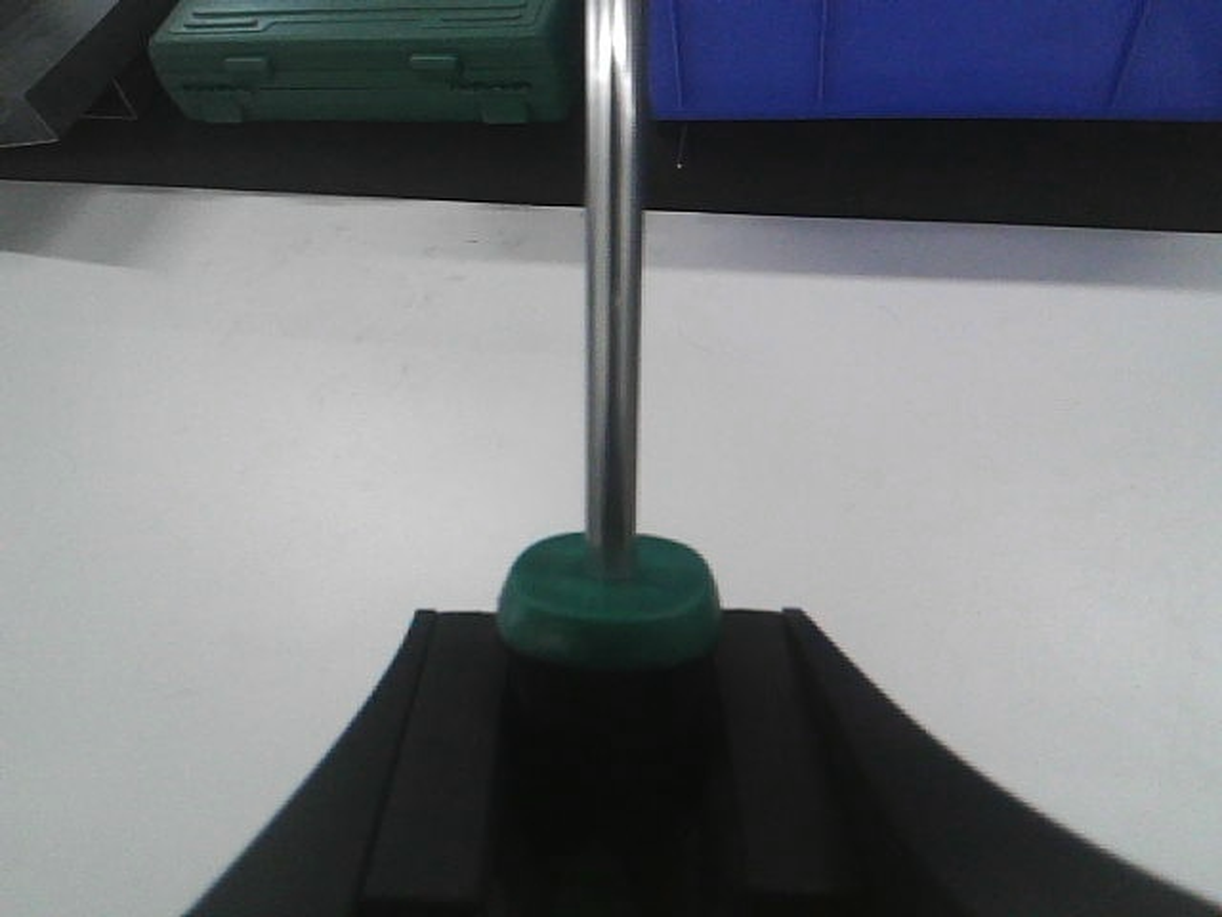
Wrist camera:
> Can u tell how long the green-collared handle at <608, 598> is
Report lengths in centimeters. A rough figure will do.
2 cm
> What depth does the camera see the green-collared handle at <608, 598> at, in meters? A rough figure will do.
0.09 m
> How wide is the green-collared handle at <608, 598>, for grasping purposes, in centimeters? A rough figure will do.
1 cm
